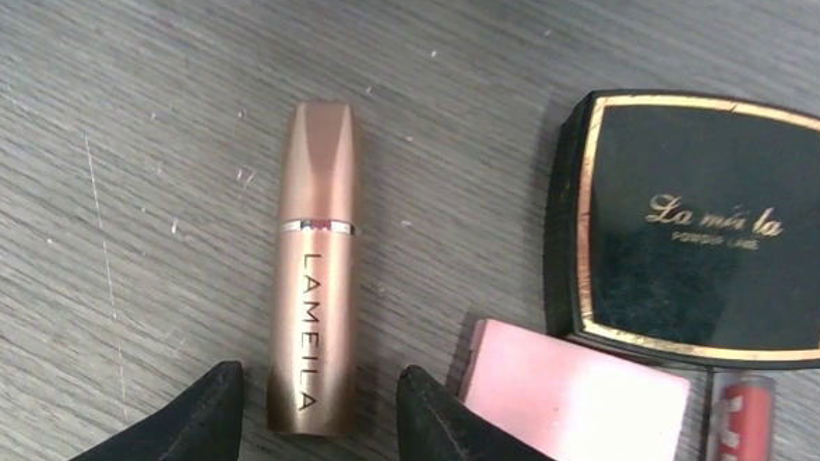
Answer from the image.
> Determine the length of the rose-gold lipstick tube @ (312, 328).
8 centimetres.
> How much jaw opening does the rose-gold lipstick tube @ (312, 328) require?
2 centimetres.
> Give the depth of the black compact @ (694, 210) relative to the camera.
14 centimetres.
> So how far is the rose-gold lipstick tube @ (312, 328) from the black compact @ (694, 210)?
9 centimetres.
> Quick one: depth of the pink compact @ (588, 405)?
14 centimetres.
